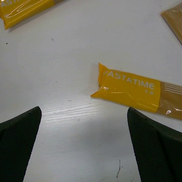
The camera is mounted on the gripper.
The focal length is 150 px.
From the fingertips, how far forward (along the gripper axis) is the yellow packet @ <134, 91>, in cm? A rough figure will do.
Around 13 cm to go.
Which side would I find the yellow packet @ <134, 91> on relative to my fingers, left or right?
right
